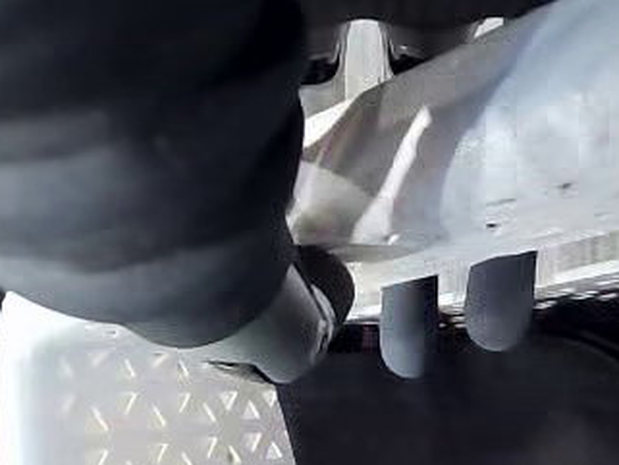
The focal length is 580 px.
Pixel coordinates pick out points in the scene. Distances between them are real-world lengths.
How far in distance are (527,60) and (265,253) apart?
0.140 feet

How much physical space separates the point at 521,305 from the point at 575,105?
0.230 ft

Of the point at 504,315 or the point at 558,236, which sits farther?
the point at 504,315

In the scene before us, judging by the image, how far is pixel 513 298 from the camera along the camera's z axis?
131mm

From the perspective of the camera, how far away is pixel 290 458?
0.193 m

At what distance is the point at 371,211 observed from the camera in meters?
0.103

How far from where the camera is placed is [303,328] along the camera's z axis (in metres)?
0.094

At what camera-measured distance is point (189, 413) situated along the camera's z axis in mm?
174

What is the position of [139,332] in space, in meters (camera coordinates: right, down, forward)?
(-0.021, 0.013, 0.077)

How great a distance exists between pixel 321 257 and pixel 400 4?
0.055m

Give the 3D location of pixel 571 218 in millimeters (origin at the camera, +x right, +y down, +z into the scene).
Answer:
(40, -2, 85)

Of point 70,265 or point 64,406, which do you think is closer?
point 70,265

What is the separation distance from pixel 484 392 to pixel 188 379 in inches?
3.59

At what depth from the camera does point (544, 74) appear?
2.93 inches

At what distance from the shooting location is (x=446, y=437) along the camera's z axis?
18.2cm

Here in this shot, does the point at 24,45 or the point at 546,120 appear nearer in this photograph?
the point at 24,45

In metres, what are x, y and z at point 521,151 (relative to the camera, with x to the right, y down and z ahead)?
(0.030, -0.012, 0.080)

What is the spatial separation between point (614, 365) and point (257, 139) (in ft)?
0.480

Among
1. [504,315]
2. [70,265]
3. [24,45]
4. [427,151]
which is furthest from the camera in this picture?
[504,315]

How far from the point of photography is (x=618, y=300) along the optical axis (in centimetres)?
17.5

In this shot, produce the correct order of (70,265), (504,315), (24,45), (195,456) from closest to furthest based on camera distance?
(24,45), (70,265), (504,315), (195,456)

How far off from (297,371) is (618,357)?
0.112 m

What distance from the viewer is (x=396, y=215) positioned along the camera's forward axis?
100 mm
